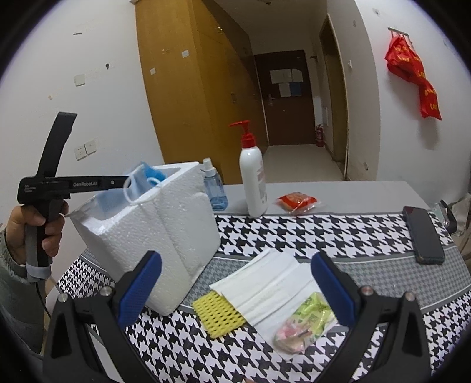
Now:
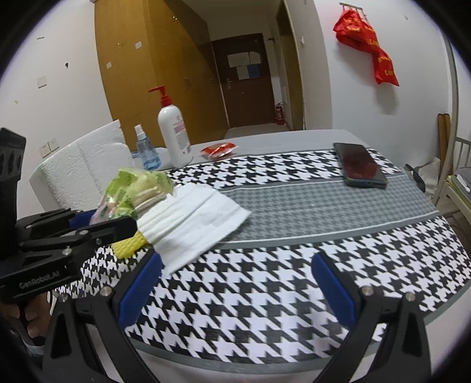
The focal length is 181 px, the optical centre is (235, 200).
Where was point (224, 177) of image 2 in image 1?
[314, 243]
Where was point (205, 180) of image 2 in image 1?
[293, 243]
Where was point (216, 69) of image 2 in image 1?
[259, 84]
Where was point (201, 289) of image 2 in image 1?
[312, 369]
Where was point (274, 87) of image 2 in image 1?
[315, 107]
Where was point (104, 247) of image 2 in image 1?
[181, 314]
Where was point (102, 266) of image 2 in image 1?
[186, 339]
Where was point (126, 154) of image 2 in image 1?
[207, 206]
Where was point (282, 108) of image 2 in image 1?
[323, 129]
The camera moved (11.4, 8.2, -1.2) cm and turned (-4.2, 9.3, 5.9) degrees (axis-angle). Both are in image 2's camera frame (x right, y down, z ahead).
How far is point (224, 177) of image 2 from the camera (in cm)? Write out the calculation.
Same point in image 1: (314, 243)
Lens distortion: too large to triangulate
Estimated depth ≈ 32.3 cm
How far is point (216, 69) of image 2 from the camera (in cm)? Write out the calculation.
Same point in image 1: (259, 84)
Lens distortion: too large to triangulate
Estimated depth ≈ 297.0 cm
